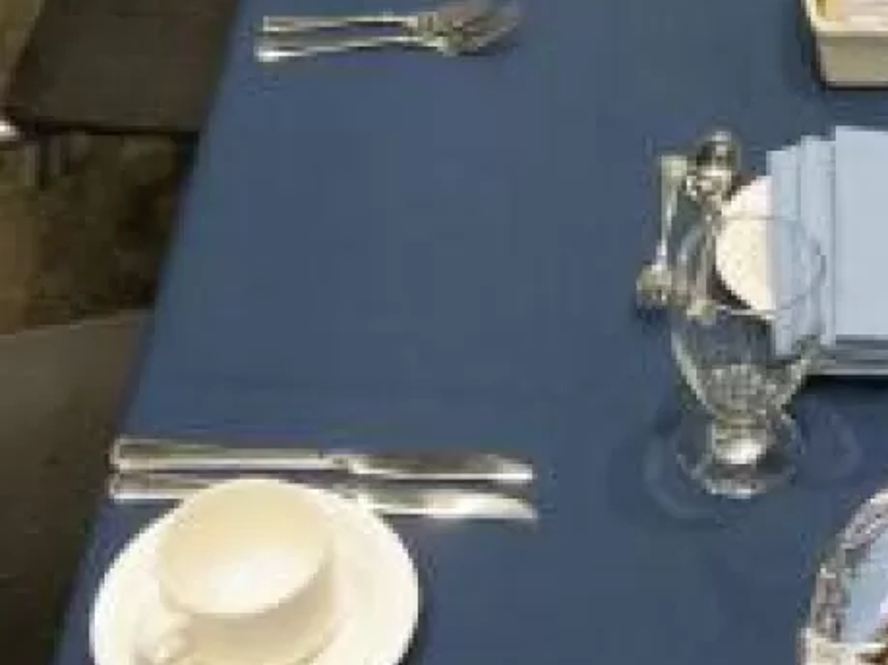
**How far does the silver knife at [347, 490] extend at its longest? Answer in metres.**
0.23 m

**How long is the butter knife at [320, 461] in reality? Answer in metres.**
0.22 m

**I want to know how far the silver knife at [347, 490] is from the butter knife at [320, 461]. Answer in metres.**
0.02 m

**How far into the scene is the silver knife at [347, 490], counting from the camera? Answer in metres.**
1.51 m

